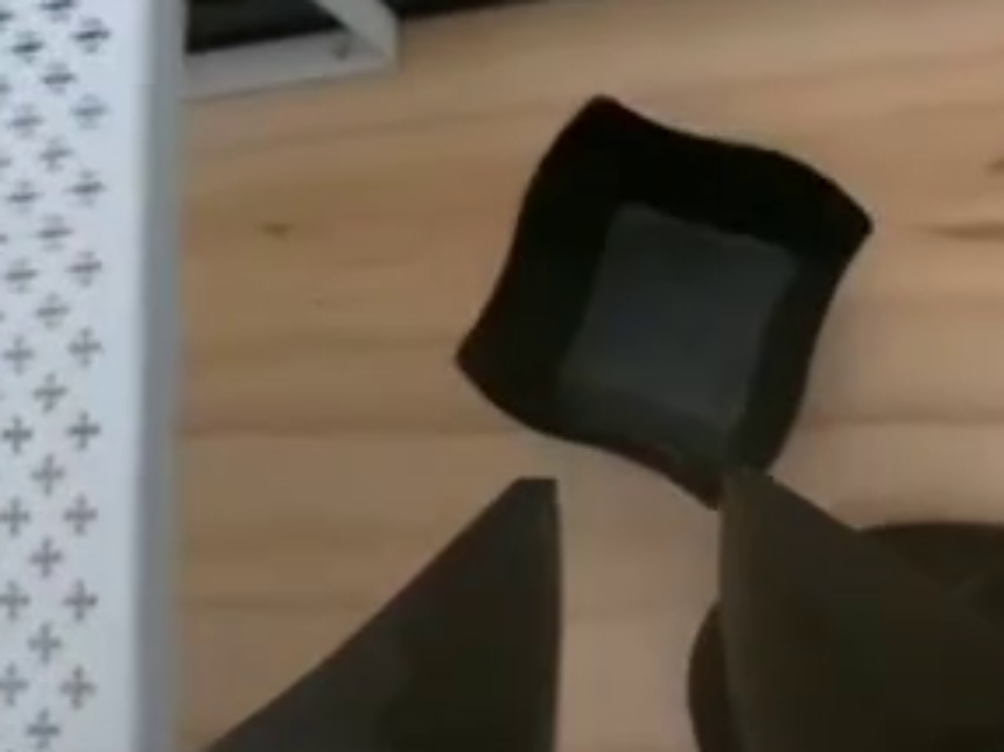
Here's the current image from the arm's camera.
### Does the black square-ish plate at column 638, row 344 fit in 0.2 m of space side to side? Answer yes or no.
Yes

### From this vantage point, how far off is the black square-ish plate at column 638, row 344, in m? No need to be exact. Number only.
0.33

